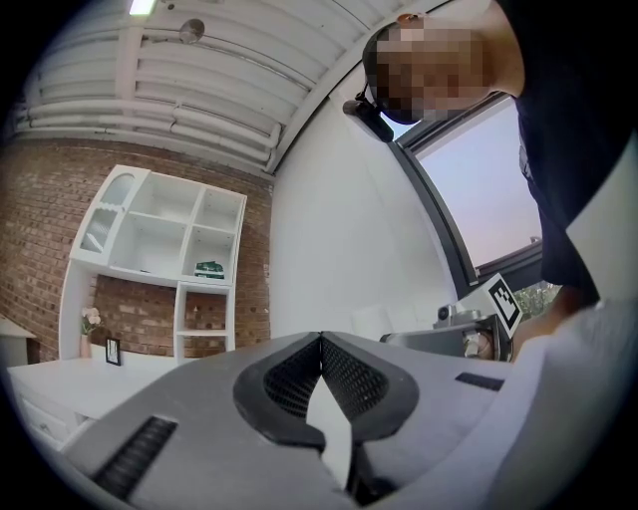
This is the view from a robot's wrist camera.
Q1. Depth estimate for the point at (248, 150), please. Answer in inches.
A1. 47

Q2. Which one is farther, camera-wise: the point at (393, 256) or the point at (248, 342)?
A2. point at (248, 342)

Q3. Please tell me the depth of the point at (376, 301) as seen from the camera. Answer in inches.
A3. 18

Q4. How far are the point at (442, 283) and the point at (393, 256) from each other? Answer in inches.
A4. 6

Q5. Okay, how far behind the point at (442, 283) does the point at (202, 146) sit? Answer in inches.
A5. 29

